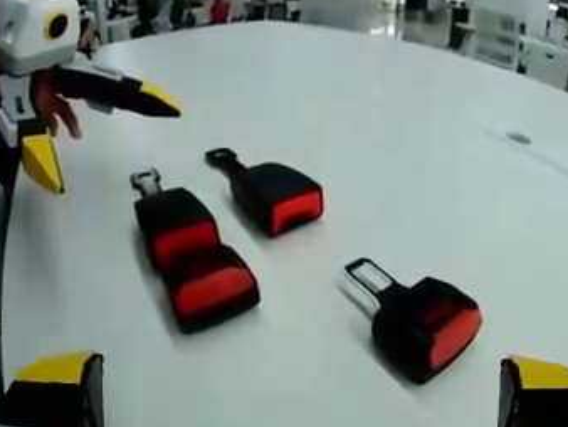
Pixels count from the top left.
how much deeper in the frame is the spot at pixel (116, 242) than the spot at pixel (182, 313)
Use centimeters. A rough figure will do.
Approx. 8 cm.
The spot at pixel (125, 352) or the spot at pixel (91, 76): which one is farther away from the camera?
The spot at pixel (91, 76).
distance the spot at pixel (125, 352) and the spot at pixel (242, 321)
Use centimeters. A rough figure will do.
Approx. 7 cm.
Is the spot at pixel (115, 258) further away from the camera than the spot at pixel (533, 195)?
No.
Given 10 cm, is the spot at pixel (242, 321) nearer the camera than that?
No.
